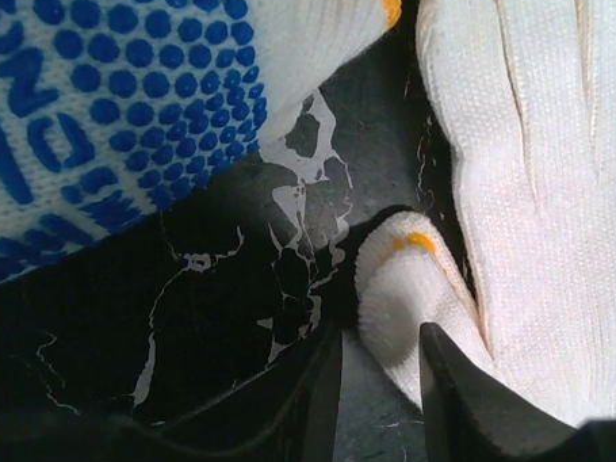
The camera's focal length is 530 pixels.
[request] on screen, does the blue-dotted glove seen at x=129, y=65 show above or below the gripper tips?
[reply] The blue-dotted glove seen at x=129, y=65 appears above the gripper tips in the picture.
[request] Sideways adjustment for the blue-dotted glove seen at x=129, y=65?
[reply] Roughly 3.2 centimetres to the left for the blue-dotted glove seen at x=129, y=65.
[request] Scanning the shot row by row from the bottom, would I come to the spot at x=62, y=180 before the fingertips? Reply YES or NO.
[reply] NO.
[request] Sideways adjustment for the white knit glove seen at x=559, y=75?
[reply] Roughly 5.1 centimetres to the right for the white knit glove seen at x=559, y=75.
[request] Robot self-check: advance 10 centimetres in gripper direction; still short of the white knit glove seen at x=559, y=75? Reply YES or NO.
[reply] NO
